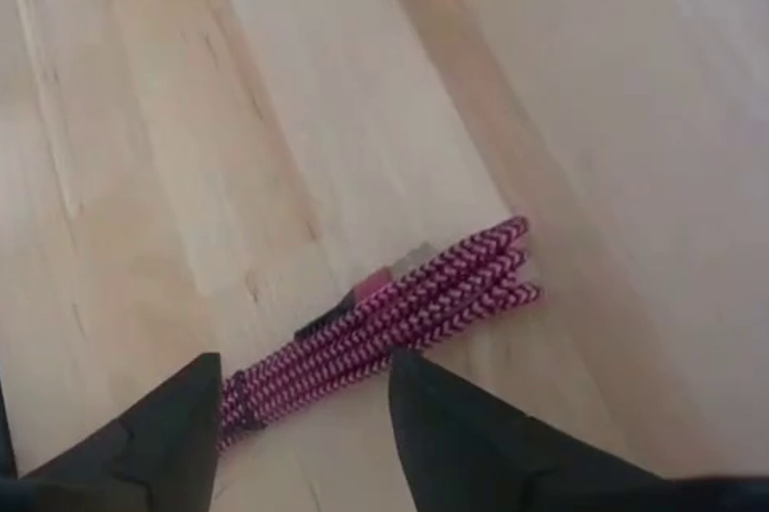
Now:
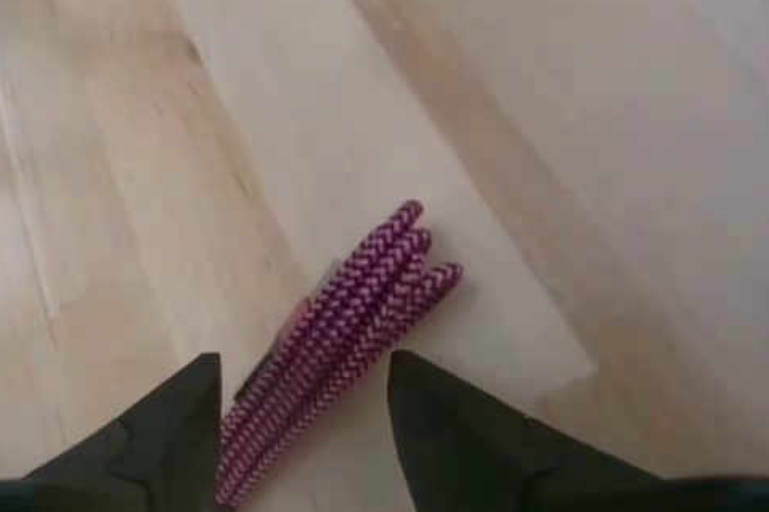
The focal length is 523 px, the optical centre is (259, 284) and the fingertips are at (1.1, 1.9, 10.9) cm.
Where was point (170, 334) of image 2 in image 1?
[183, 238]
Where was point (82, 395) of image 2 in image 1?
[99, 292]
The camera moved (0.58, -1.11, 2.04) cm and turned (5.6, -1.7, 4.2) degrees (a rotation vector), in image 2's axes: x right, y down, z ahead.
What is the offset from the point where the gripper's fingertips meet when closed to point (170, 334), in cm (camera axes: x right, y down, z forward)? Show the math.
In image 1: (183, 238)
Lens distortion: small
Without the rotation = (183, 238) rotated by (-5.6, 1.7, -4.2) degrees = (198, 294)
Parallax in y = 294 − 334 = -40 px
Pixels from centre = 294 − 284 = 10 px
Depth = (focal length × move down − pixels from centre × move ahead) ÷ parallax = (523 × (-1.11) − 10 × 2.04) ÷ (-40) = (-580.53 − 20.4) ÷ (-40) = -600.93 ÷ (-40) = 15.0 cm
Right of the camera = (x − centre x) × depth ÷ focal length = (170 − 259) × 15.0 ÷ 523 = -2.6 cm
Down from the camera = (y − centre y) × depth ÷ focal length = (334 − 284) × 15.0 ÷ 523 = 1.4 cm
Offset = (right, down, depth) − fingertips = (-2.6, 1.4, 15.0) − (1.1, 1.9, 10.9) = (-3.7, -0.5, 4.1) cm
Between the fingers? no
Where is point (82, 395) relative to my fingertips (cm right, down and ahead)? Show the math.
In image 1: (99, 292)
Lens distortion: small
Without the rotation = (99, 292) rotated by (-5.6, 1.7, -4.2) degrees = (118, 354)
Parallax in y = 354 − 395 = -41 px
Pixels from centre = 354 − 284 = 70 px
Depth = (focal length × move down − pixels from centre × move ahead) ÷ parallax = (523 × (-1.11) − 70 × 2.04) ÷ (-41) = (-580.53 − 142.8) ÷ (-41) = -723.33 ÷ (-41) = 17.6 cm
Right of the camera = (x − centre x) × depth ÷ focal length = (82 − 259) × 17.6 ÷ 523 = -6.0 cm
Down from the camera = (y − centre y) × depth ÷ focal length = (395 − 284) × 17.6 ÷ 523 = 3.7 cm
Offset = (right, down, depth) − fingertips = (-6.0, 3.7, 17.6) − (1.1, 1.9, 10.9) = (-7.1, 1.8, 6.7) cm
Between the fingers? no
